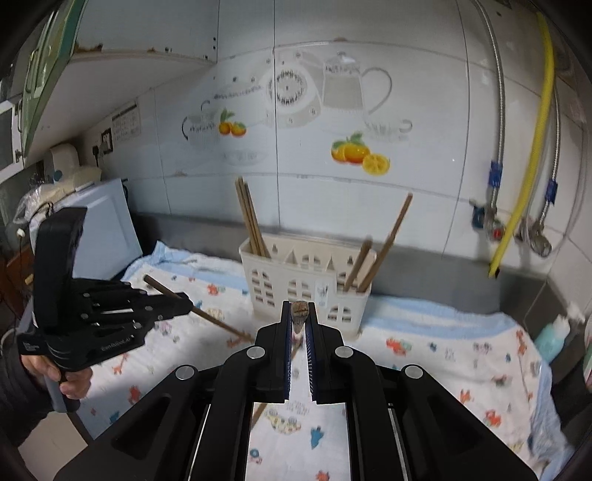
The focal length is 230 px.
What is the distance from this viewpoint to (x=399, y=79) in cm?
25.2

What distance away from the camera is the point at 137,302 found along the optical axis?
173 mm

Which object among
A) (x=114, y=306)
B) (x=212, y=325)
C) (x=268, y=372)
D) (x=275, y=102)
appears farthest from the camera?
(x=212, y=325)

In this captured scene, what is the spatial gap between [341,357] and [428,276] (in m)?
0.383

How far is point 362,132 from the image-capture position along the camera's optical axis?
1.051 feet

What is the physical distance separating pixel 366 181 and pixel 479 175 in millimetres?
210

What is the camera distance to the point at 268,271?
323 millimetres

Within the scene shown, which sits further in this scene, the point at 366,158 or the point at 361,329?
the point at 361,329

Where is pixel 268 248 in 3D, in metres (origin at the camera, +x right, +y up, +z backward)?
(-0.045, 0.006, -0.377)

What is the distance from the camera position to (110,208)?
1.455ft

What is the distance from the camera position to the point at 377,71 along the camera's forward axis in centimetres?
25.6

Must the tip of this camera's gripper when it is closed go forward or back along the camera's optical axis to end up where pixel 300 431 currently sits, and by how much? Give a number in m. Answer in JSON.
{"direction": "forward", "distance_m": 0.096}

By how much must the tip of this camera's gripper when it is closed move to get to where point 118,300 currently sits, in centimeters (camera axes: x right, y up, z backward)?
(-17.3, -1.1, -4.0)

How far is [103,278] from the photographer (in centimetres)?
45.3

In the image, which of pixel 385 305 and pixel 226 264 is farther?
pixel 226 264

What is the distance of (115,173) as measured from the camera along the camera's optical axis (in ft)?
1.870

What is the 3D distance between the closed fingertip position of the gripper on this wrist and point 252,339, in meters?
0.261

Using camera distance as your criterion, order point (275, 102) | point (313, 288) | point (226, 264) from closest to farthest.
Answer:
point (313, 288)
point (275, 102)
point (226, 264)

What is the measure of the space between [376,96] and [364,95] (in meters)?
0.020

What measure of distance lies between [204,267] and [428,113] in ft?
1.830

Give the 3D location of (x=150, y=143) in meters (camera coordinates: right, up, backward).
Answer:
(-0.382, 0.286, -0.461)

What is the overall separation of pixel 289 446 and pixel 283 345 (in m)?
0.240

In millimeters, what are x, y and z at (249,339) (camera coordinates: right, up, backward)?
(-76, -147, -355)

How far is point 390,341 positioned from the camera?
0.343 metres

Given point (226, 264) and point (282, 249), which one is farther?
point (226, 264)

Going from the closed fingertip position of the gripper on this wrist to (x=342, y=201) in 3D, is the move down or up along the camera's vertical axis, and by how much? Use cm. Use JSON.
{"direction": "up", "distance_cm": 12.7}

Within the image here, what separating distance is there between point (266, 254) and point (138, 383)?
0.318m
